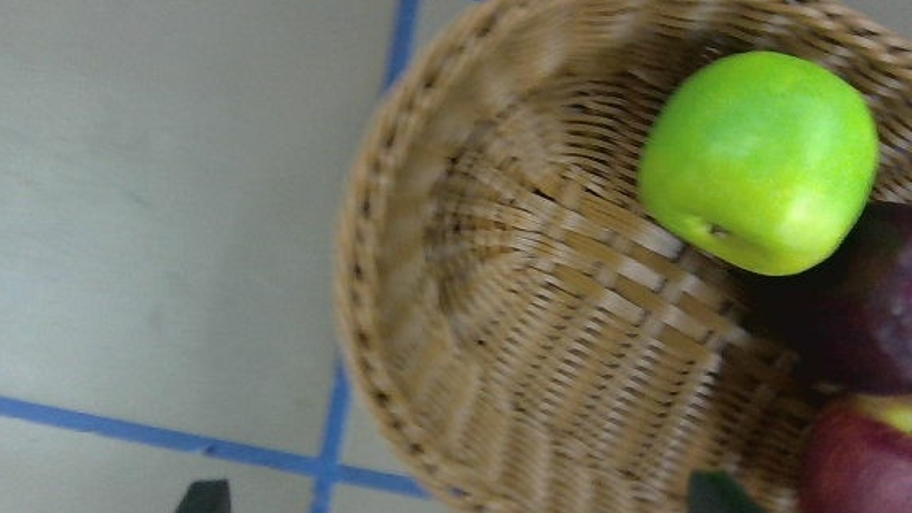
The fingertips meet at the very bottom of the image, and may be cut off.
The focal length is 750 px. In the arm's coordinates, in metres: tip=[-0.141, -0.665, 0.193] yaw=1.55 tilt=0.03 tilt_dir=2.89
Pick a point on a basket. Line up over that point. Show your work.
Basket: pixel (366, 302)
Going straight down, the gripper lands at: (426, 319)
Error right in the picture ≈ -0.023 m
Error up in the picture ≈ 0.018 m
Picture right, in the arm's axes = (cos(yaw), sin(yaw)) = (cos(1.55), sin(1.55)) = (0.021, 1.000)
Picture up, in the arm's axes = (-sin(yaw), cos(yaw)) = (-1.000, 0.021)
Move = error right × picture right + error up × picture up = -0.023 × (0.021, 1.000) + 0.018 × (-1.000, 0.021) = (-0.018, -0.023) m
New position = tip + move = (-0.141, -0.665) + (-0.018, -0.023) = (-0.159, -0.688) m
Length of the move = √((-0.018)² + (-0.023)²) = 0.029 m
Lined up to begin with (within 0.02 m)? 0.029 ≥ 0.02, so no
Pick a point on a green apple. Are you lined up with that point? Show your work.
Green apple: pixel (758, 163)
Going straight down, the gripper lands at: (426, 319)
Error right in the picture ≈ 0.121 m
Error up in the picture ≈ 0.066 m
Picture right, in the arm's axes = (cos(yaw), sin(yaw)) = (cos(1.55), sin(1.55)) = (0.021, 1.000)
Picture up, in the arm's axes = (-sin(yaw), cos(yaw)) = (-1.000, 0.021)
Move = error right × picture right + error up × picture up = 0.121 × (0.021, 1.000) + 0.066 × (-1.000, 0.021) = (-0.063, 0.122) m
New position = tip + move = (-0.141, -0.665) + (-0.063, 0.122) = (-0.204, -0.543) m
Length of the move = √((-0.063)² + 0.122²) = 0.137 m
Lined up (within 0.02 m)? 0.137 ≥ 0.02, so no
